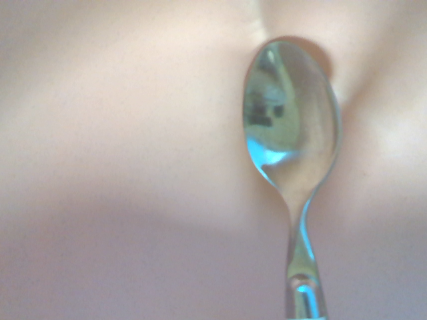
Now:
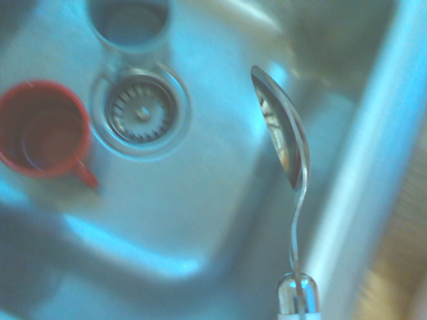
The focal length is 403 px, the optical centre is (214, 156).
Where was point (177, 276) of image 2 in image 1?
out of view
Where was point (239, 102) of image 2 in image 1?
out of view
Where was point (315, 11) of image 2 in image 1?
out of view
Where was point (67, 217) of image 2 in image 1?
out of view
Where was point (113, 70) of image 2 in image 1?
out of view
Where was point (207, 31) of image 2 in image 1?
out of view
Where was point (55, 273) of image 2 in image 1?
out of view
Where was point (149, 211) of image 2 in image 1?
out of view
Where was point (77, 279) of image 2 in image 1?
out of view
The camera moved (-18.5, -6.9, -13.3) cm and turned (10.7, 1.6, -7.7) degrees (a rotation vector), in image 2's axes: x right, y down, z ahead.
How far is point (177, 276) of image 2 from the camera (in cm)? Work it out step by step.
Same point in image 1: out of view, so can't triangulate
Depth ≈ 47.1 cm
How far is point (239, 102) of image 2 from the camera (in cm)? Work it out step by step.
Same point in image 1: out of view, so can't triangulate
Depth ≈ 49.5 cm
